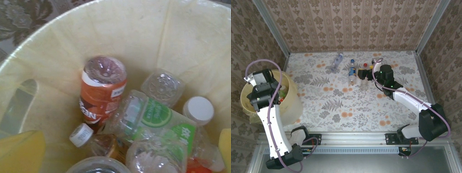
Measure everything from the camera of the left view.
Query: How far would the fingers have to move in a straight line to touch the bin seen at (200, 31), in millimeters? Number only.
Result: 151
